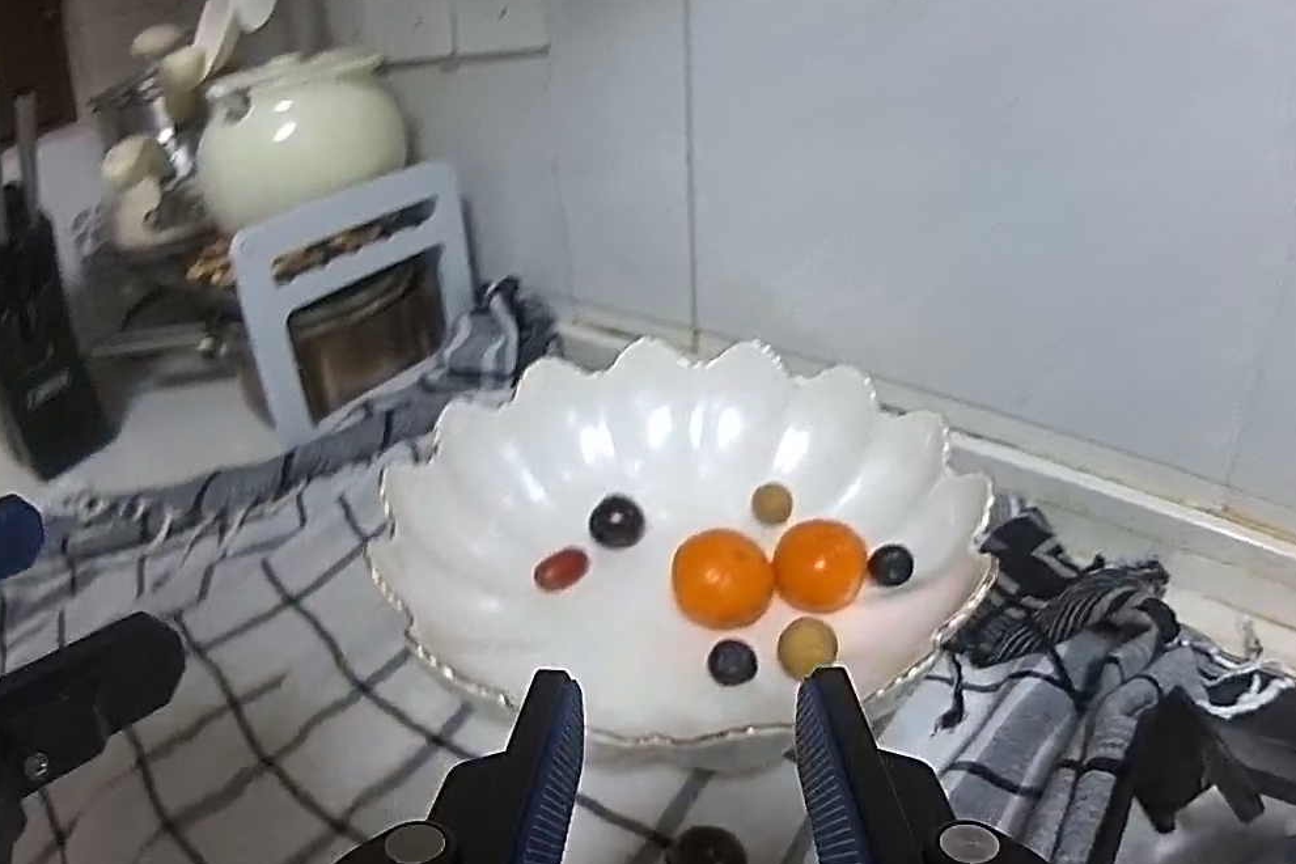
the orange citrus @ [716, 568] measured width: 4.5 cm
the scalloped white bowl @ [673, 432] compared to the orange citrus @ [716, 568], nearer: the orange citrus
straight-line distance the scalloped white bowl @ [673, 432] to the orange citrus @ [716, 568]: 13.2 cm
